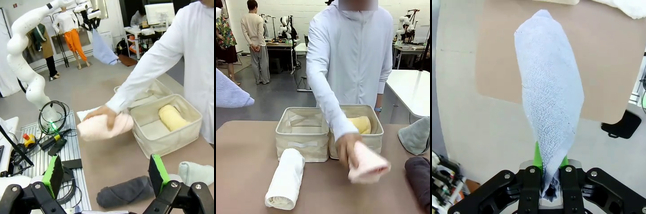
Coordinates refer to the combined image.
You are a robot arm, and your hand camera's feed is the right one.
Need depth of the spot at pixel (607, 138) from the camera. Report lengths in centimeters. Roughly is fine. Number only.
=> 163
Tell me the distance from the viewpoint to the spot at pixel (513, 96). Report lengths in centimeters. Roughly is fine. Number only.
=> 61
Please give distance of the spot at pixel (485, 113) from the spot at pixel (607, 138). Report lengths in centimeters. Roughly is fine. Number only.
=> 136
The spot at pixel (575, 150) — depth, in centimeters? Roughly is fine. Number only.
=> 177
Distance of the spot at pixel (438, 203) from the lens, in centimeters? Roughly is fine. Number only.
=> 160
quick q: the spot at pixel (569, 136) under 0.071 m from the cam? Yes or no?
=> No.
